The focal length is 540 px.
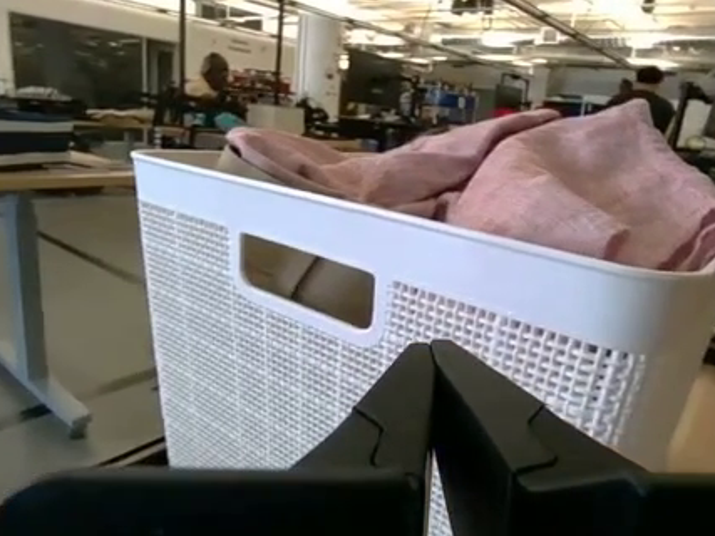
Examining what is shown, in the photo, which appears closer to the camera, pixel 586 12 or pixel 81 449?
pixel 81 449

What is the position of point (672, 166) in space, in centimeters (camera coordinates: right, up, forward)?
(16.6, 5.3, 27.6)

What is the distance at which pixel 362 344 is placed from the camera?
215 mm

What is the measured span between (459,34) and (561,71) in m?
1.024

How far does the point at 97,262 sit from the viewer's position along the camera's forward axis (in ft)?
10.978

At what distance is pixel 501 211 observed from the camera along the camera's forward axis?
0.225 meters

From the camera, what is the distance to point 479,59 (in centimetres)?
519.5

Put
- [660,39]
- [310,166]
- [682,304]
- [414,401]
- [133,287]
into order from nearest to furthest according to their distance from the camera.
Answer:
[414,401] → [682,304] → [310,166] → [133,287] → [660,39]

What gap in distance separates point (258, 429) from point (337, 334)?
0.086m

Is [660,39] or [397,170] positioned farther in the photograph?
[660,39]

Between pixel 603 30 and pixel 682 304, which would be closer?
pixel 682 304

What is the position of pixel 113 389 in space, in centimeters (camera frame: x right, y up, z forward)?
(-85.6, -42.7, 193.5)

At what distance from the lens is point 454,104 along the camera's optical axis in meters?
5.053

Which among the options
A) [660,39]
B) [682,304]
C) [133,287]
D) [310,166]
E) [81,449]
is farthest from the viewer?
[660,39]

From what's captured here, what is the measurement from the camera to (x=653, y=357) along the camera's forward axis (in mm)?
157

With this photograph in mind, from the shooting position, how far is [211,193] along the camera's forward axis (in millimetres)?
246

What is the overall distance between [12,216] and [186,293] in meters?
1.723

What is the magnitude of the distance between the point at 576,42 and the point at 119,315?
449.0cm

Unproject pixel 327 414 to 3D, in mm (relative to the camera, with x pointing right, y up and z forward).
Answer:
(-13, -65, 240)

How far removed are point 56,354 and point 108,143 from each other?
327.1 cm

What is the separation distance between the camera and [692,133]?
3.265m

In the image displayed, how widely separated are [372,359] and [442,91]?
519.9cm

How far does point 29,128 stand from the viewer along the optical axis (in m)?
1.448
